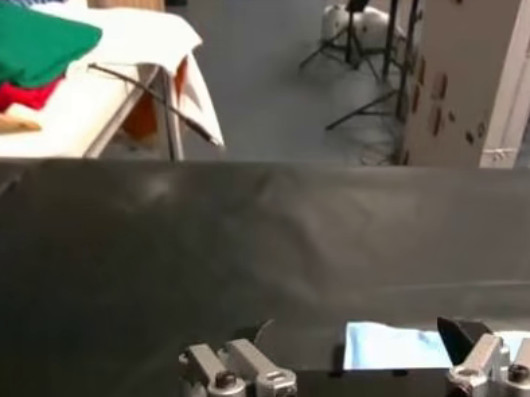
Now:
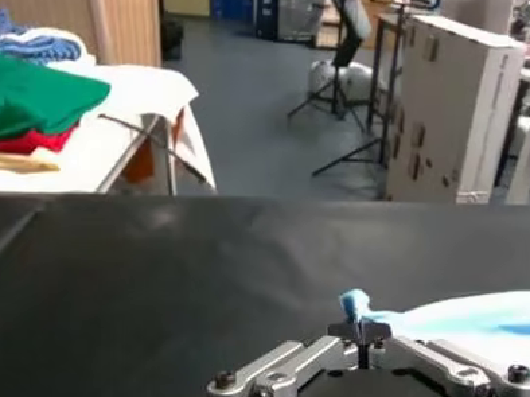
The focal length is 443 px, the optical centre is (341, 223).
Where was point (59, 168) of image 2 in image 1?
[41, 128]
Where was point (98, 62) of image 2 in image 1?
[92, 5]
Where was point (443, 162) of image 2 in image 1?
[467, 116]
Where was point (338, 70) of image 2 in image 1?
[352, 16]
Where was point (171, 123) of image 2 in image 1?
[172, 74]
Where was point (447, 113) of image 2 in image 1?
[473, 62]
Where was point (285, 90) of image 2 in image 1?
[297, 38]
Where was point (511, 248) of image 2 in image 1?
out of view
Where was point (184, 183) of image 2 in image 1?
[190, 142]
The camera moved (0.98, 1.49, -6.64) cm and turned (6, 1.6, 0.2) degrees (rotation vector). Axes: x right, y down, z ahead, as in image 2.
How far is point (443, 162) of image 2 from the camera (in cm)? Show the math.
Same point in image 1: (467, 116)
Lens distortion: small
With the camera's turn undone = (467, 116) rotated by (-6, -1.6, -0.2) degrees = (451, 164)
Parallax in x = 451 - 443 = 8 px, too small to triangulate
Depth by eye ≈ 142.7 cm
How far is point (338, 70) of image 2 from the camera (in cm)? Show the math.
Same point in image 1: (352, 16)
Lens distortion: small
With the camera's turn undone = (352, 16) rotated by (-6, -1.6, -0.2) degrees = (339, 70)
Parallax in x = 339 - 338 = 1 px, too small to triangulate
Depth by eye ≈ 346.1 cm
